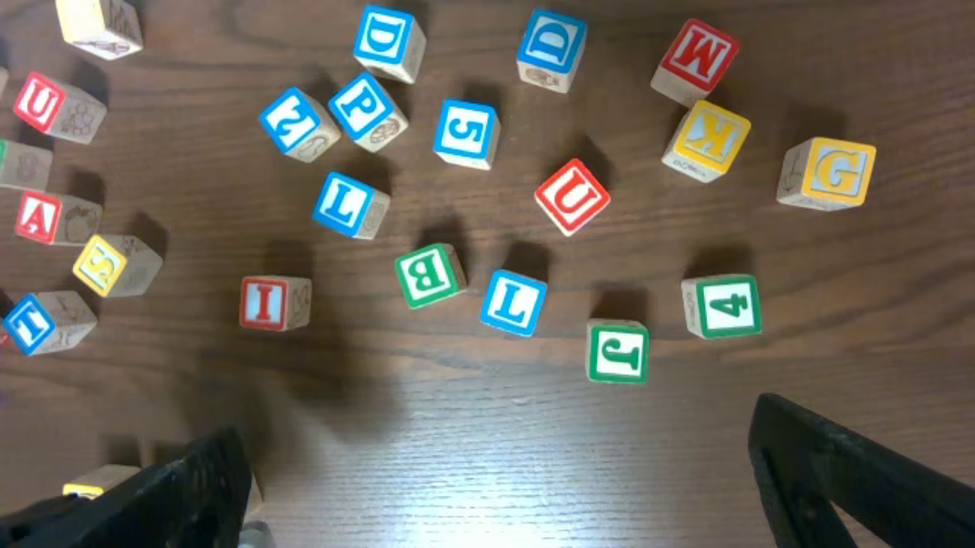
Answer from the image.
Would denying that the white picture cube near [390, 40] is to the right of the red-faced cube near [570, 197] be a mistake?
No.
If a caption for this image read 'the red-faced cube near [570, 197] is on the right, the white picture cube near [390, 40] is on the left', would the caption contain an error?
No.
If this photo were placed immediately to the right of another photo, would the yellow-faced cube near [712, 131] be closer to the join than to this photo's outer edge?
No.
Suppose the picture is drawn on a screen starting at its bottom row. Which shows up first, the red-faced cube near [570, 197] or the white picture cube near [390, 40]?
The red-faced cube.
